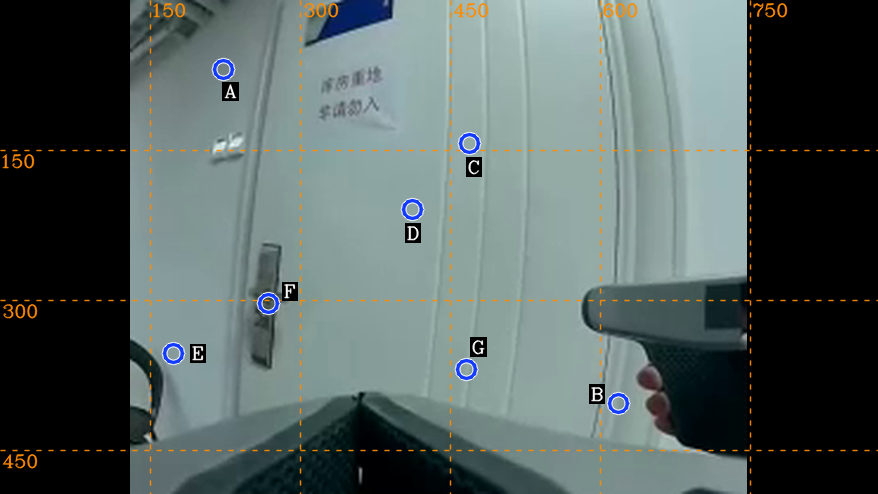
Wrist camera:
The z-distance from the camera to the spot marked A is 47.3 inches.
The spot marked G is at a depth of 27.4 inches.
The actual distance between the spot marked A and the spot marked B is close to 66.1 inches.
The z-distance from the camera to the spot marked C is 28.5 inches.
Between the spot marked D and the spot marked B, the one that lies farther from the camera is the spot marked D.
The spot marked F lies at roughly 35.0 inches from the camera.
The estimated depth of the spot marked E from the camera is 48.2 inches.
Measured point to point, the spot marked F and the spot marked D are 19.1 inches apart.
